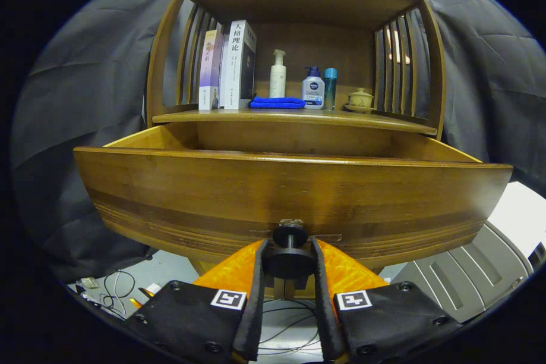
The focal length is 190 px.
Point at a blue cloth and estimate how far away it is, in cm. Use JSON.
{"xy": [262, 102], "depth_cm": 44.9}
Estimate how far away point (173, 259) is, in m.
0.665
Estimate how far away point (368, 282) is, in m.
0.072
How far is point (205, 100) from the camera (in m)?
0.404
